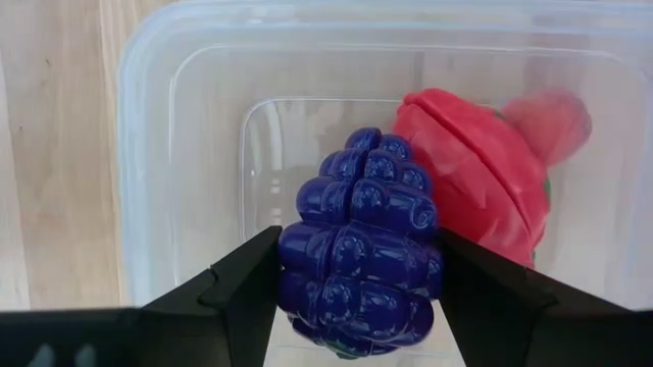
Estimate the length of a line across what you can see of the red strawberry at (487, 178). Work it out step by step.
Real size ~ 5.7 cm
Opposite edges: (393, 131), (548, 209)
Size in pixels = sqrt((548 - 393)**2 + (209 - 131)**2) = 174 px
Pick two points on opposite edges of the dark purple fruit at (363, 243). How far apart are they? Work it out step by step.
Real size ~ 4.4 cm
Opposite edges: (277, 245), (435, 242)
Size in pixels = sqrt((435 - 277)**2 + (245 - 242)**2) = 158 px
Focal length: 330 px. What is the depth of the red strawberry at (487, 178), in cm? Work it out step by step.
Depth = focal length * real size / size in pixels = 330 * 5.7 / 174 = 10.8 cm
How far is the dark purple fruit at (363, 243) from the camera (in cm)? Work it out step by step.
Depth = focal length * real size / size in pixels = 330 * 4.4 / 158 = 9.2 cm
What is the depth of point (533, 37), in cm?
13.9
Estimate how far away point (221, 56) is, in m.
0.147
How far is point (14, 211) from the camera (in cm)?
16.1
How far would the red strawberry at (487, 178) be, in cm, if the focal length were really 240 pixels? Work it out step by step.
Depth = focal length * real size / size in pixels = 240 * 5.7 / 174 = 7.9 cm
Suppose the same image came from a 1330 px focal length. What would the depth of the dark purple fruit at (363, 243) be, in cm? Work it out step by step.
Depth = focal length * real size / size in pixels = 1330 * 4.4 / 158 = 37.0 cm
